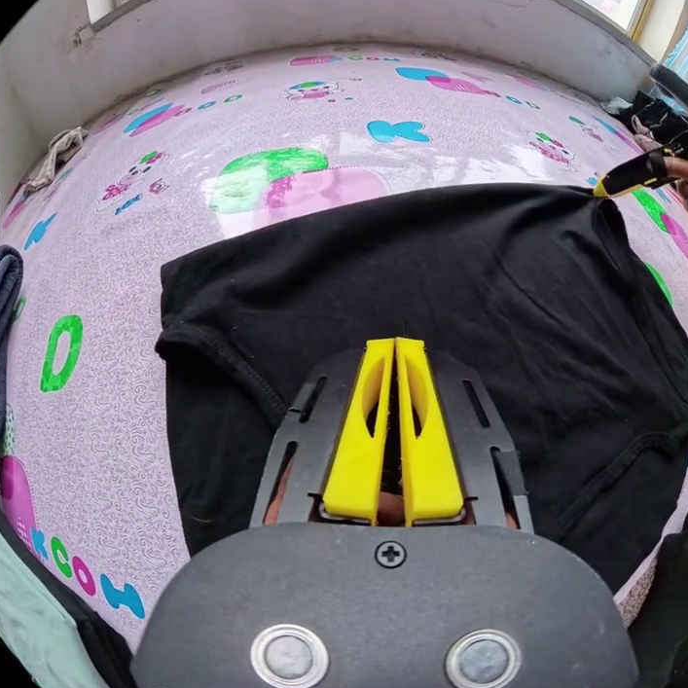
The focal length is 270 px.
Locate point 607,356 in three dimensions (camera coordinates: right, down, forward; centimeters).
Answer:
(21.0, 1.0, 15.3)

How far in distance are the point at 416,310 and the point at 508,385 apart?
0.260 feet

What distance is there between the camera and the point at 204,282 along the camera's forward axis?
189mm

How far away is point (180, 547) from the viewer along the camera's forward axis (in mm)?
130

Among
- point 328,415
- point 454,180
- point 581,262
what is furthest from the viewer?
point 454,180

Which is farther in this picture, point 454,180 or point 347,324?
point 454,180

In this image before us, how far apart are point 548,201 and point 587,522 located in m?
0.301

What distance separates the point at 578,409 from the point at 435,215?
0.190 metres

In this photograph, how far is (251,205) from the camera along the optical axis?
23.6 centimetres

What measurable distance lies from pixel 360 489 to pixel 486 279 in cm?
17.9

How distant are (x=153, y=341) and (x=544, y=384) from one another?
287 millimetres

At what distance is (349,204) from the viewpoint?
207 mm

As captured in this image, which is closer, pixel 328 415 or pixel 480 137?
pixel 328 415

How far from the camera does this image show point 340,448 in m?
0.075

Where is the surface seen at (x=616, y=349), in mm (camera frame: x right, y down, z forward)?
(226, 5, 154)

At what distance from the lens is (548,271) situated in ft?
0.607

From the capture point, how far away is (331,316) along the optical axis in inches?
7.02

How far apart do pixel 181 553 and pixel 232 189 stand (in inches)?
12.46

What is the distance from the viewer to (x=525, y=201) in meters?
0.215

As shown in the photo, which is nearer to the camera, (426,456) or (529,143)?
(426,456)

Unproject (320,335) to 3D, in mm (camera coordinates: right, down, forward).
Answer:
(-15, -6, 174)

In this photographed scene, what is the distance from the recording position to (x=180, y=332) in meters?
0.160

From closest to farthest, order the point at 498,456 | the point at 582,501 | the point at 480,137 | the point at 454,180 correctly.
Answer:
the point at 498,456 → the point at 582,501 → the point at 454,180 → the point at 480,137
